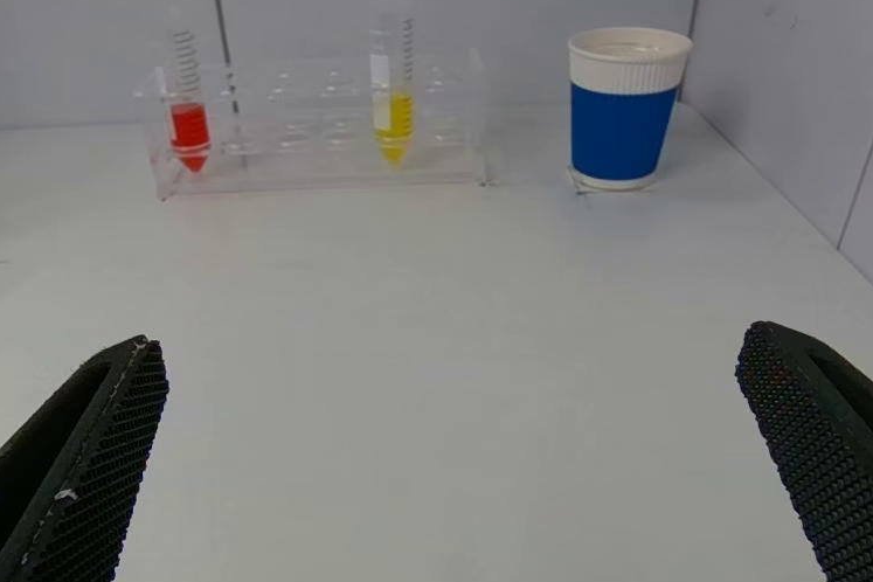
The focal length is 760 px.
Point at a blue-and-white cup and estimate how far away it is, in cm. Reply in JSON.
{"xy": [629, 61], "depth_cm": 46.3}
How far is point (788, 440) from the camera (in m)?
0.110
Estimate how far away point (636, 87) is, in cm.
47.3
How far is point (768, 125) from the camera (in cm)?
52.7
